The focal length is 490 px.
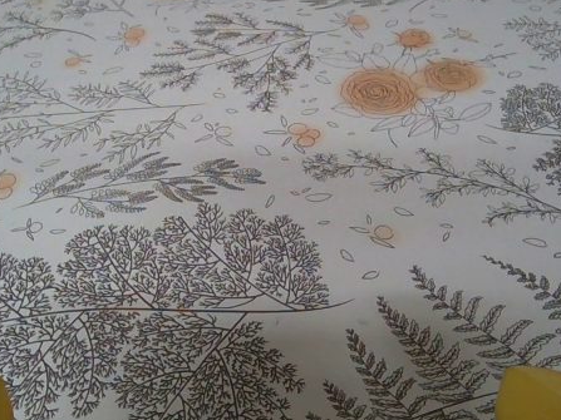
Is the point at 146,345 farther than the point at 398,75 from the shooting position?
No

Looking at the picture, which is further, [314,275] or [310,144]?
[310,144]

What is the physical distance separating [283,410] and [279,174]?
0.10 m

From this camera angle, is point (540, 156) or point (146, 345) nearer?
point (146, 345)

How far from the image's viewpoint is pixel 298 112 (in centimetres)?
25.3

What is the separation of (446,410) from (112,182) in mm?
164

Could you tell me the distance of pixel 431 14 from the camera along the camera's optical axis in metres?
0.31

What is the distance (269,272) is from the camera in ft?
0.63

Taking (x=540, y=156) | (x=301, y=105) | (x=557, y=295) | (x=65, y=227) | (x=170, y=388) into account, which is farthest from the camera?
(x=301, y=105)

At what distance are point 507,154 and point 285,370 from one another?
0.479 feet

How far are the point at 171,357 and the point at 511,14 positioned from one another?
0.945 ft

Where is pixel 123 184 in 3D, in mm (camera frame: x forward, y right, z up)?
(222, -72, 12)

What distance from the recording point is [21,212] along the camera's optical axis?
0.21 meters

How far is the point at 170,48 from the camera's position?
0.29 metres

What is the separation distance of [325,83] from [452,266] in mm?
125

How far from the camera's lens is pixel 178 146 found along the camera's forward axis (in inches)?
9.37

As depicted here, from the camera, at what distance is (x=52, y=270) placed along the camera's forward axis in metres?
0.19

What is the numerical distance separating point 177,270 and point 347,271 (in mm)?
66

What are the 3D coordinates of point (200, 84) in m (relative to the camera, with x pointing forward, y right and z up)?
(0.269, -0.045, 0.070)

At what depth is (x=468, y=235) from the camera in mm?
203

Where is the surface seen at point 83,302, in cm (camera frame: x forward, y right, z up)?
(18.3, -7.5, -3.6)

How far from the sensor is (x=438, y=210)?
0.694 ft

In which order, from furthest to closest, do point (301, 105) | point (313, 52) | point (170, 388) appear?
1. point (313, 52)
2. point (301, 105)
3. point (170, 388)
